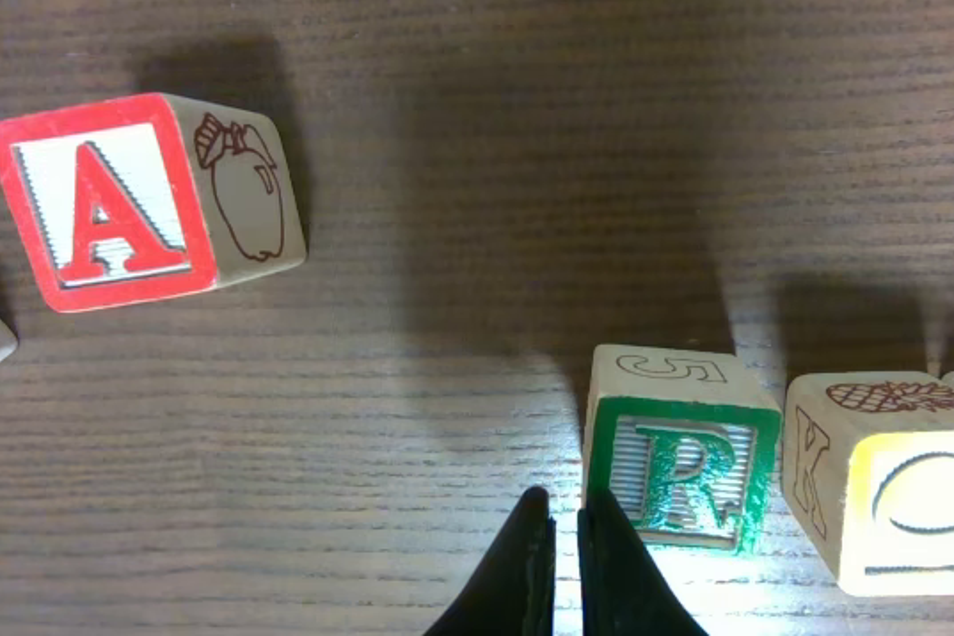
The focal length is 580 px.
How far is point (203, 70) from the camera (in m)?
0.112
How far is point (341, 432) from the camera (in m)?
0.128
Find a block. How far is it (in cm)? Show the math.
Position in the image: (144, 176)
Edges: (128, 98), (166, 297)
Size in the image = √((166 - 128)² + (297 - 98)²) = 203 px
Physical size ≈ 3.0 cm
Distance = focal length · physical size / size in the image = 580 · 3.0 / 203 = 8.6 cm
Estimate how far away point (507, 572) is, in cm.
6.8
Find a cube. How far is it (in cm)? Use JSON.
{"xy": [906, 459], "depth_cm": 9.2}
